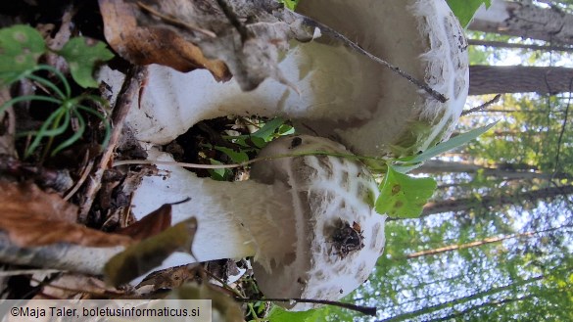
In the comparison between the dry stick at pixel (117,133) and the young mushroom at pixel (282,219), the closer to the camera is the dry stick.
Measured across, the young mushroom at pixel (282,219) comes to nine centimetres.
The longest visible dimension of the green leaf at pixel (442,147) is six centimetres.
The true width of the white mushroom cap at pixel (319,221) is eight centimetres.
